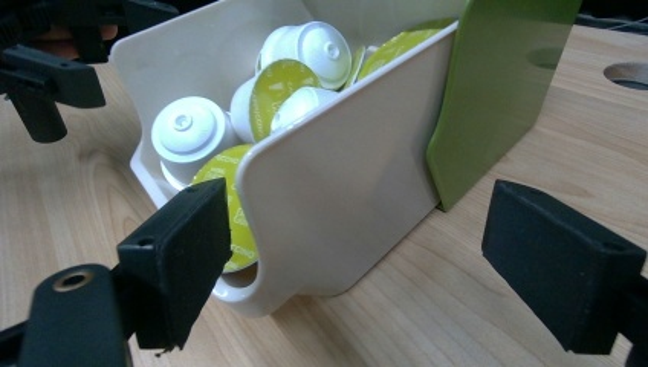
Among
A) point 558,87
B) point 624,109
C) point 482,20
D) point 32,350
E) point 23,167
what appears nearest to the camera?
point 32,350

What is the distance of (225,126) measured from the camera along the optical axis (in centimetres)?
16.3

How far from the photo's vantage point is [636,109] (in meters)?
0.25

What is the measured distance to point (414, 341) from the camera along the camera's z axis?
0.15 metres

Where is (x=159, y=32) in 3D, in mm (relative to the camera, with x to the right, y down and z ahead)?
(-87, -80, 175)

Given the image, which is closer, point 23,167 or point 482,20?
point 482,20

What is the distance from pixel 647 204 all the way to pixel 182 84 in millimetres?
278

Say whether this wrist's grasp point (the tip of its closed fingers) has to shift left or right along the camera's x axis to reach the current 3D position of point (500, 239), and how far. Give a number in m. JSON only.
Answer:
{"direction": "right", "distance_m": 0.039}

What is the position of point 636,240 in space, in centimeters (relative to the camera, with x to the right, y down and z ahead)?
(16.6, 3.1, 17.5)

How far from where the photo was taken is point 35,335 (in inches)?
1.89

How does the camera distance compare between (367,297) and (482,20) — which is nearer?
(482,20)

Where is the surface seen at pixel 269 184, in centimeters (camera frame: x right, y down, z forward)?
(-1.5, 0.0, 9.5)

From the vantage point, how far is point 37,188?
27.8cm

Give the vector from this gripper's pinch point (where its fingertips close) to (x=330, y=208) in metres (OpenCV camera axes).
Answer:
(-0.006, 0.003, 0.010)

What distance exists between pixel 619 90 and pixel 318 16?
25.1 cm

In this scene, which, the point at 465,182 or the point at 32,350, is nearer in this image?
the point at 32,350

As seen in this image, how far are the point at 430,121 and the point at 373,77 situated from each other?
4.8cm

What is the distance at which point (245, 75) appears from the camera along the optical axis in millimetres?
216

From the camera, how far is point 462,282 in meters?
0.17

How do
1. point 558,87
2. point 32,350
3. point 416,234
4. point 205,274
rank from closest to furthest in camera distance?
point 32,350 → point 205,274 → point 416,234 → point 558,87

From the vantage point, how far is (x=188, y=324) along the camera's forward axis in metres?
0.07

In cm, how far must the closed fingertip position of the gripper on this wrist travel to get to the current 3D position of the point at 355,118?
2.8

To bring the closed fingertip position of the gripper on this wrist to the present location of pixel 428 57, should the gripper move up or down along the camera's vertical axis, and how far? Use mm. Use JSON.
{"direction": "up", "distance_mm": 50}

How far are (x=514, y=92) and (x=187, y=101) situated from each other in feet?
0.58

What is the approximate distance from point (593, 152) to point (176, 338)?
0.27m

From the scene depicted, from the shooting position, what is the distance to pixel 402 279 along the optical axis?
17.7 cm
